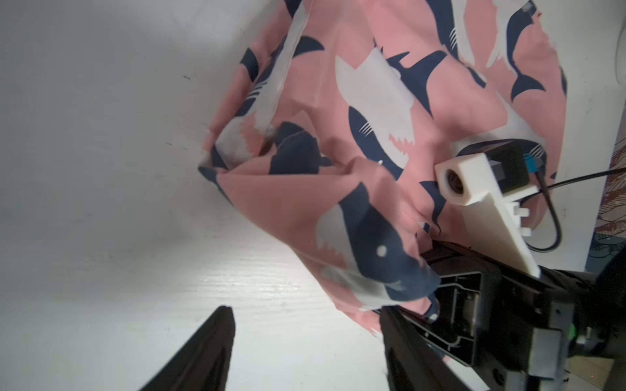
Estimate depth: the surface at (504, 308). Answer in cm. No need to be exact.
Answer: 13
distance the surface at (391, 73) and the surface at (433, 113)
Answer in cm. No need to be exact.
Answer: 6
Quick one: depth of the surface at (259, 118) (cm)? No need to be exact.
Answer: 10
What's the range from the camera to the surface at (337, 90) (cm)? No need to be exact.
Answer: 13
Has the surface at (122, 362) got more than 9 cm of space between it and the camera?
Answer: yes
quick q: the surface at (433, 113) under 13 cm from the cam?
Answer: no
